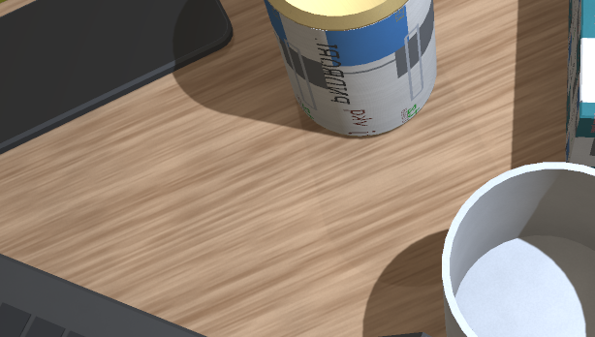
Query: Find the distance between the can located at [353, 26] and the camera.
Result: 42.2 centimeters
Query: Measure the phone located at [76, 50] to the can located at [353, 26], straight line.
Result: 19.4 centimeters
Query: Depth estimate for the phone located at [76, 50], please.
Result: 55.5 centimeters
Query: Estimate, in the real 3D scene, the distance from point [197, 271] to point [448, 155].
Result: 13.4 centimeters
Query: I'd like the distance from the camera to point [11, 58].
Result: 55.9 centimeters
